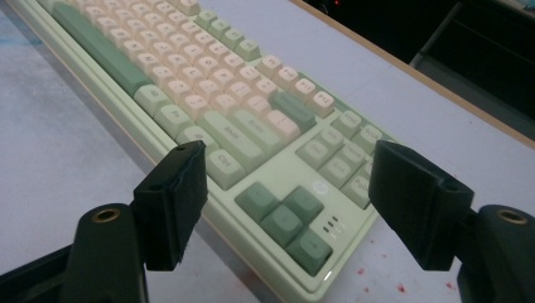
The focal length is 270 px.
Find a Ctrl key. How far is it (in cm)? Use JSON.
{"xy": [225, 171], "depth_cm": 15.5}
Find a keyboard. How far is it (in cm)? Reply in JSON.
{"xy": [183, 78], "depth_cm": 20.4}
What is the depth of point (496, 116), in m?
1.352
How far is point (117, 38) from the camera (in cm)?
21.0
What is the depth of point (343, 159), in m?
0.187
